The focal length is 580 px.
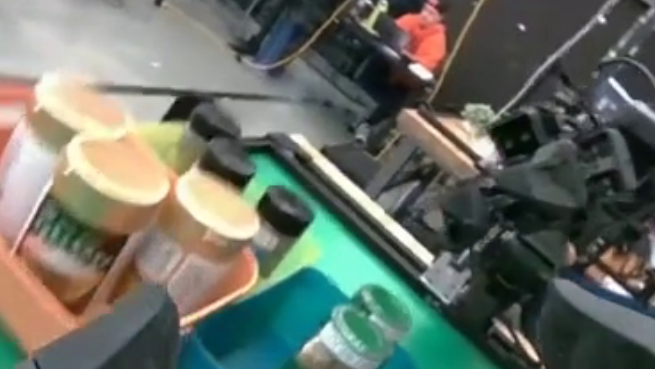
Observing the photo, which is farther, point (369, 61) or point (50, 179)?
point (369, 61)

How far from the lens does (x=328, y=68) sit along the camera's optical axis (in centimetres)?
446.1

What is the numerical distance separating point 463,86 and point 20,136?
12.723ft

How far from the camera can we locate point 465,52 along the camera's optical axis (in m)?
3.95

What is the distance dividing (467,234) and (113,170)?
0.34 m

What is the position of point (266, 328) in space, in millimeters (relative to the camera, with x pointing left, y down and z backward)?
(52, 121, -478)

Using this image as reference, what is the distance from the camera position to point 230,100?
371.5 cm

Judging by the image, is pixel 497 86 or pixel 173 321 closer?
pixel 173 321

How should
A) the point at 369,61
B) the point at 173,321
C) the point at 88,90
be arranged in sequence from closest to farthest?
the point at 173,321 < the point at 88,90 < the point at 369,61

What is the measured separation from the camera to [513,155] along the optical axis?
0.56 metres

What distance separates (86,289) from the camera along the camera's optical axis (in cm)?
32.3

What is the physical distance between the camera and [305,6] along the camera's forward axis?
421.7 cm

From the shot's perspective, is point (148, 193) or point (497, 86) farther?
point (497, 86)

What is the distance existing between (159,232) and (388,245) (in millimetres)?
507

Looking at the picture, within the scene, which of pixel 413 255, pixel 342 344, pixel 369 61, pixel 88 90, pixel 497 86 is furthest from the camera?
pixel 369 61

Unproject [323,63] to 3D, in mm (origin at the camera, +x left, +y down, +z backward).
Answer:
(40, -920, -4461)

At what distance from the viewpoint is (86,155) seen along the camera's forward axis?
11.98 inches

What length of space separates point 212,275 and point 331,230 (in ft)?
1.36

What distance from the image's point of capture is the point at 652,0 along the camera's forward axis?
3.56m

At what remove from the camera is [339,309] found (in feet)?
1.17

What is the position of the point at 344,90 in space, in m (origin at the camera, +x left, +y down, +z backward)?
(-0.123, -0.715, -4.454)

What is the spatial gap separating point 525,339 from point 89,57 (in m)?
2.76

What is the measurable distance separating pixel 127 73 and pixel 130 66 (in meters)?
0.12
